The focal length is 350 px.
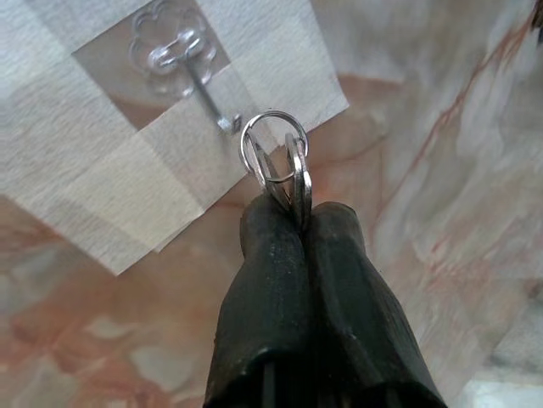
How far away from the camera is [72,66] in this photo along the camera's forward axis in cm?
8.2

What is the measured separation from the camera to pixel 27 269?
96 mm

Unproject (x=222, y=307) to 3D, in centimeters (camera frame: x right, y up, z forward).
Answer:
(-1.1, -2.2, 7.3)

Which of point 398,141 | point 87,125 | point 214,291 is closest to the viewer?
point 87,125

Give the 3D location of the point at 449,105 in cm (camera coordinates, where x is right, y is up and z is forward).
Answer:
(9.0, 5.0, 17.4)

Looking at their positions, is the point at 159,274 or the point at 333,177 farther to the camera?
the point at 333,177

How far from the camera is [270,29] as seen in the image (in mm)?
103

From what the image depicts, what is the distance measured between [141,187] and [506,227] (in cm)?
33.8

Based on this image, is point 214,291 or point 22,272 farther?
point 214,291

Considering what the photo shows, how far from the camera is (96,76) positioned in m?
0.085

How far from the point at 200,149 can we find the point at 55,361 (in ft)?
0.279

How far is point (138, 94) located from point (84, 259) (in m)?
0.052

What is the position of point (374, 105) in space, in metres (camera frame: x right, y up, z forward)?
(0.042, 0.041, 0.143)

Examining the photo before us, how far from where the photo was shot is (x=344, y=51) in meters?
0.122

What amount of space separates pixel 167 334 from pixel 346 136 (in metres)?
0.107

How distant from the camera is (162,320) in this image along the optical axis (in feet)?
0.425

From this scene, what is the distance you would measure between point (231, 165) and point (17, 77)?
6.0cm

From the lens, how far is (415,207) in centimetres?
19.9

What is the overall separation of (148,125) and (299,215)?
0.051 meters

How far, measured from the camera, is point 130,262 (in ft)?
0.366

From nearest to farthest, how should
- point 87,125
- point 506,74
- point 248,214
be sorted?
point 87,125 < point 248,214 < point 506,74

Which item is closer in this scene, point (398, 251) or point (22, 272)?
point (22, 272)

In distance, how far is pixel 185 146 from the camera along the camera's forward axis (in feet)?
0.343
